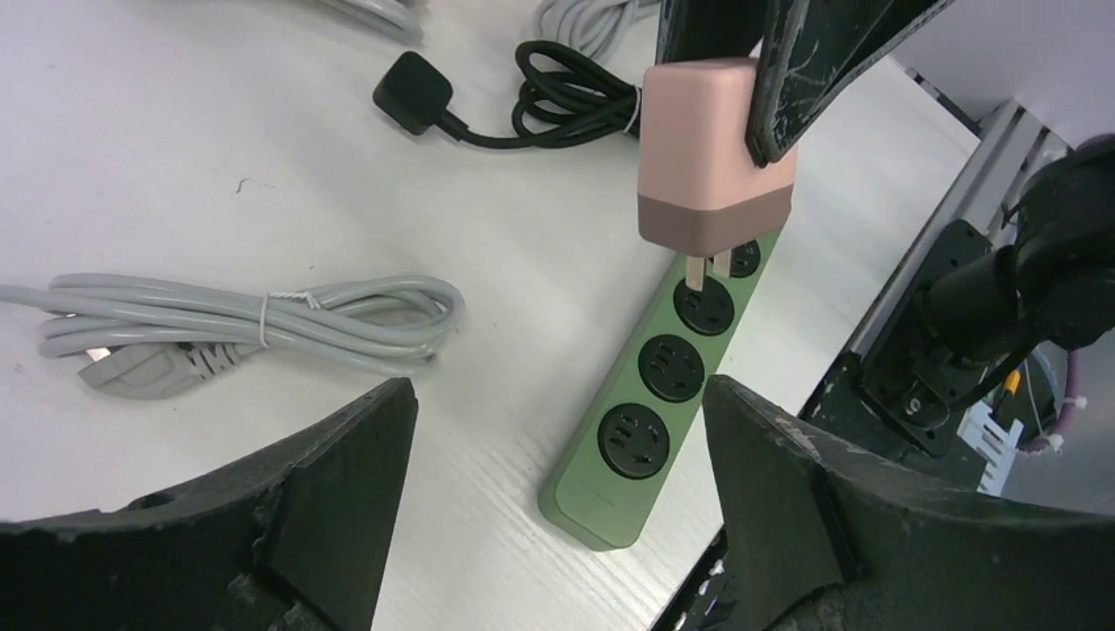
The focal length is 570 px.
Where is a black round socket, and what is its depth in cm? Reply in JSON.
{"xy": [633, 437], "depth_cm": 27.2}
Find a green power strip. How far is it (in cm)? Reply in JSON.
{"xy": [605, 480], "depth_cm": 26.2}
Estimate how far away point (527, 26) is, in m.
0.40
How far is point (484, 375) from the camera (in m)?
0.29
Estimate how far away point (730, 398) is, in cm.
12.5
